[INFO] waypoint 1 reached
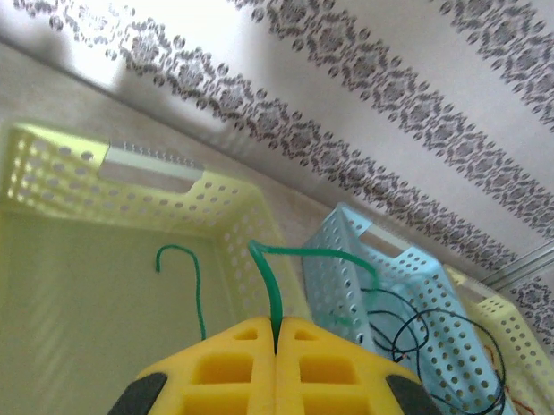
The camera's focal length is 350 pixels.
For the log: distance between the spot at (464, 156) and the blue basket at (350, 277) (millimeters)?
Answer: 355mm.
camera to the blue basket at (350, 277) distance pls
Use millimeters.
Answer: 356mm.
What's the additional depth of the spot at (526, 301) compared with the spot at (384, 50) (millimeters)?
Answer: 339mm.
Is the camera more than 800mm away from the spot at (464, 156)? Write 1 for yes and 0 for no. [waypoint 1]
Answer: 0
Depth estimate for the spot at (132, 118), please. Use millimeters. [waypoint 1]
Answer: 426mm.
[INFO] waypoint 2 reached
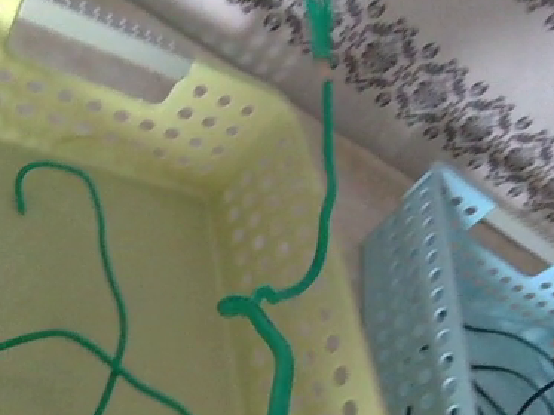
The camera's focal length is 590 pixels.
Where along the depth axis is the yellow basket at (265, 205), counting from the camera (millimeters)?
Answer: 316mm.
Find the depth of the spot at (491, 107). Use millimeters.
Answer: 526mm.
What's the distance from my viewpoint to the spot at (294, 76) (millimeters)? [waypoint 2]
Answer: 508mm.
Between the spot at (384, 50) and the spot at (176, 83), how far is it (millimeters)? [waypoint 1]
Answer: 265mm.
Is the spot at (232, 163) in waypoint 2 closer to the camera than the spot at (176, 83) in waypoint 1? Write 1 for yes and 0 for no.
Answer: 1
